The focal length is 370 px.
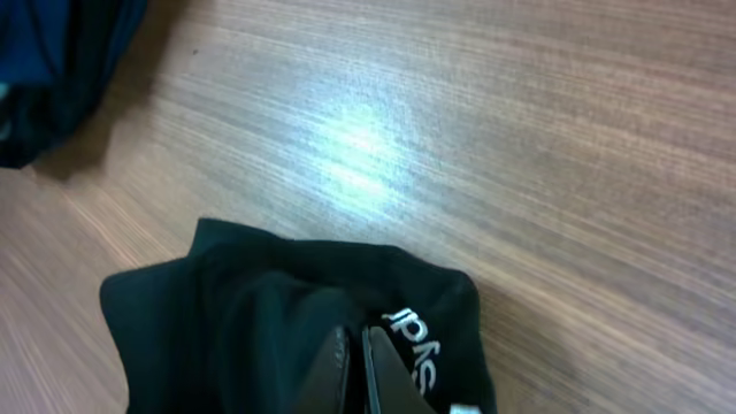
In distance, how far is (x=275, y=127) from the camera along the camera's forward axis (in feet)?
0.811

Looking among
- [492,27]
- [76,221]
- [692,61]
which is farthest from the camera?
[76,221]

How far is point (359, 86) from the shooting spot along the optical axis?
8.79 inches

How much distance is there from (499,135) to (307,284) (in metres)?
0.124

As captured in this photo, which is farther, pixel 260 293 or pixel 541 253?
pixel 260 293

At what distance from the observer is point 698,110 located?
15.0 centimetres

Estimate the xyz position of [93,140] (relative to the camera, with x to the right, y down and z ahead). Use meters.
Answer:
(-0.250, -0.060, 0.341)

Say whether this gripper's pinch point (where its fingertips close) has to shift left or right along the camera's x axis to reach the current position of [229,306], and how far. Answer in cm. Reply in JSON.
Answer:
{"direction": "left", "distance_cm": 7.4}

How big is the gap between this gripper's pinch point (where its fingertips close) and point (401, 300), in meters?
0.091

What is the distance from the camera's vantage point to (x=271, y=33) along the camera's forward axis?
261 millimetres

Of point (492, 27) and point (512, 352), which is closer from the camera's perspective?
point (512, 352)

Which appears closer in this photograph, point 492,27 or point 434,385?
point 434,385

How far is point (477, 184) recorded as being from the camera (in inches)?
7.27

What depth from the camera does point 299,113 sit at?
24.0 centimetres

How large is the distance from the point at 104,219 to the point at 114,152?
5.9 centimetres

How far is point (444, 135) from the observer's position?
0.642ft

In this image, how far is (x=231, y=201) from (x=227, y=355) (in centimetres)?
10.2

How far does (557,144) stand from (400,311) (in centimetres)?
10.7

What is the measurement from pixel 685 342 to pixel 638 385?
2.4 centimetres

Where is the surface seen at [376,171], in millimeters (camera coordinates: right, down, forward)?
(7, -19, 210)

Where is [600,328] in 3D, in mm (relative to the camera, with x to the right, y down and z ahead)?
(99, 51, 154)

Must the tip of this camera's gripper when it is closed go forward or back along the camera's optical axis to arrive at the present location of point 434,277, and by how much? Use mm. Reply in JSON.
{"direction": "forward", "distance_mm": 88}

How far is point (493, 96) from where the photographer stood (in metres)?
0.188

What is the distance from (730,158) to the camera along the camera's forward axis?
14.4 cm

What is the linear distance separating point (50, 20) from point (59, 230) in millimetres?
183

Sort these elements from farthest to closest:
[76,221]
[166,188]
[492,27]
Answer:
[76,221], [166,188], [492,27]

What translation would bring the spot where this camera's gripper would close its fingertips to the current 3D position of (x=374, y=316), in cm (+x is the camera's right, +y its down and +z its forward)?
(0.5, 1.9, 8.6)
